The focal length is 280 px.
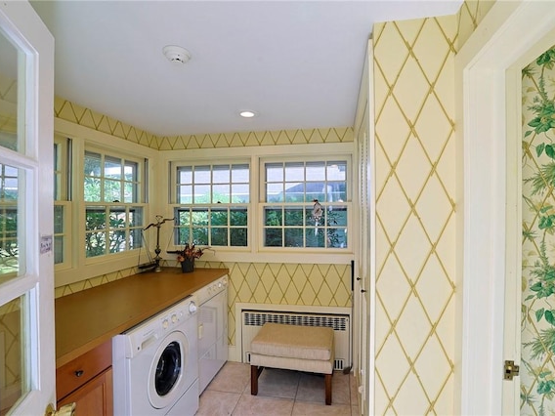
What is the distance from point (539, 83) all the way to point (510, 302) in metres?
0.85

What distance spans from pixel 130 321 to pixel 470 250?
5.33 feet

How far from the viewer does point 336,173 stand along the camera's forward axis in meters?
2.70

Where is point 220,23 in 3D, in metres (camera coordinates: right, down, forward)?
(-0.23, -0.74, 1.12)

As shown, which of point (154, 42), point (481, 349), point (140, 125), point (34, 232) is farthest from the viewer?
point (140, 125)

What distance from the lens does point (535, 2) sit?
0.63 meters

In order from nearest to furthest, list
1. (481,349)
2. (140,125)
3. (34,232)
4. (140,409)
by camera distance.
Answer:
(34,232), (481,349), (140,409), (140,125)

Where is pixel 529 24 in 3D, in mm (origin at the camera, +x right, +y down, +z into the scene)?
(675, -491, 705)

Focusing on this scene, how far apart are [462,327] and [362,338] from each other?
97 cm

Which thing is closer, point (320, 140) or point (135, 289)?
point (135, 289)

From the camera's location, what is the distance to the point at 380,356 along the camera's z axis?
1102mm

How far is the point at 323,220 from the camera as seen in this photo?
2.71 meters

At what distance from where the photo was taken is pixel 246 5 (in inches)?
39.9

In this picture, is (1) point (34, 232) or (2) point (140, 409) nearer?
(1) point (34, 232)

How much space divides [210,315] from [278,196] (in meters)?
1.27

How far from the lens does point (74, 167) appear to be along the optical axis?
210 centimetres

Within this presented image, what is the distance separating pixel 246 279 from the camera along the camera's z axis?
9.08 feet

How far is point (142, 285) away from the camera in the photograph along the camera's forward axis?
2.23m

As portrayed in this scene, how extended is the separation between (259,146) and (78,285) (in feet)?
6.06

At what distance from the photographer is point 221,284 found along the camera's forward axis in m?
2.60

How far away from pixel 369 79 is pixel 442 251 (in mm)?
753

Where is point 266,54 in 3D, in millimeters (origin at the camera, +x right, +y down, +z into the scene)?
(-51, -745, 1335)

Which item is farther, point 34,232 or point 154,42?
point 154,42
